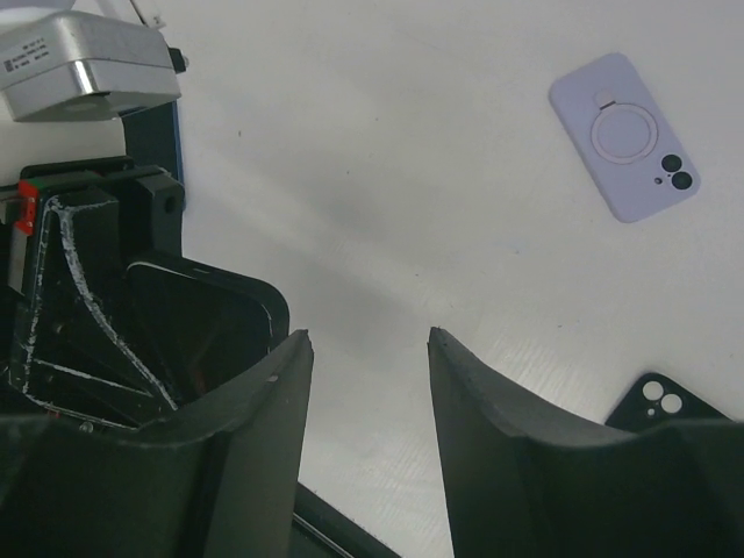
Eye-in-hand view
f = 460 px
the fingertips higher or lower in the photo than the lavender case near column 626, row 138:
lower
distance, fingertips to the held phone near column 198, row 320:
8 cm
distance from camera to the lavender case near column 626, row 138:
41 cm
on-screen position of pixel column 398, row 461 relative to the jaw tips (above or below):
below
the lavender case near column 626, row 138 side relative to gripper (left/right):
right
